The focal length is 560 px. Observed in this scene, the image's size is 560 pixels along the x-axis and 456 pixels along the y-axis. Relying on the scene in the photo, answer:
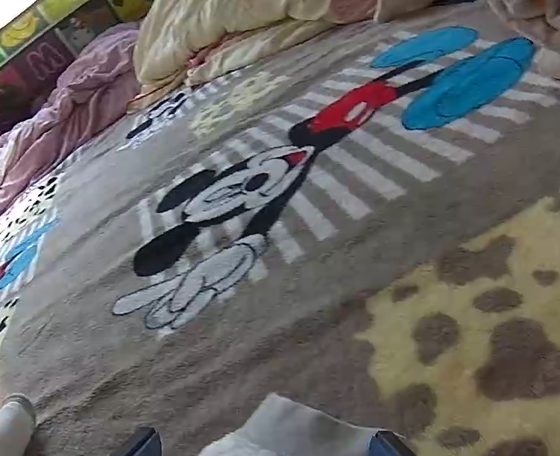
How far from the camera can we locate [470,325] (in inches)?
8.32

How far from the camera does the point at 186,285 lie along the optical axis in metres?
0.373

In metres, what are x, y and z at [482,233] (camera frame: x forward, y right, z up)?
(0.256, 0.097, -0.001)

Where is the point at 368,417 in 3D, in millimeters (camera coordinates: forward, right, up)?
(202, 34, -72)

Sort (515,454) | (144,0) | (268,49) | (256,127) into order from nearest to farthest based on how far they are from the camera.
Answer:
(515,454) < (256,127) < (268,49) < (144,0)

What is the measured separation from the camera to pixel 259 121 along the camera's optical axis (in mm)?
584

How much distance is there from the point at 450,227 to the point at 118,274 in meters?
0.291

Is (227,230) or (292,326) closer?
(292,326)

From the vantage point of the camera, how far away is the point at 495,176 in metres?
0.288

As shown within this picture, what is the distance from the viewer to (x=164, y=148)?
28.56 inches

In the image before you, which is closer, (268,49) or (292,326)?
(292,326)

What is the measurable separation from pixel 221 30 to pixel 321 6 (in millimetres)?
256

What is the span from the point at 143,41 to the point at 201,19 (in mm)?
232

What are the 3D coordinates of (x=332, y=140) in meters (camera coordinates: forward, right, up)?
(0.439, 0.042, 0.070)

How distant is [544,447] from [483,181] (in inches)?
6.64

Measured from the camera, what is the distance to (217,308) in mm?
330

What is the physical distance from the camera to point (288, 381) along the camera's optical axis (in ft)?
0.797

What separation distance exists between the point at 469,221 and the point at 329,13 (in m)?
0.547

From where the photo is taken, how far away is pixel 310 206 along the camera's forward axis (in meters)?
0.366

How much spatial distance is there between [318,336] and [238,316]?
2.60 inches

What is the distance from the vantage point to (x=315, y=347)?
0.252 m

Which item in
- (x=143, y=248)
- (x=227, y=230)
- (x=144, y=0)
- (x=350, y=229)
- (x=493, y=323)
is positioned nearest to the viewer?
(x=493, y=323)

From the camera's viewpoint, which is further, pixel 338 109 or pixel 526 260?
pixel 338 109
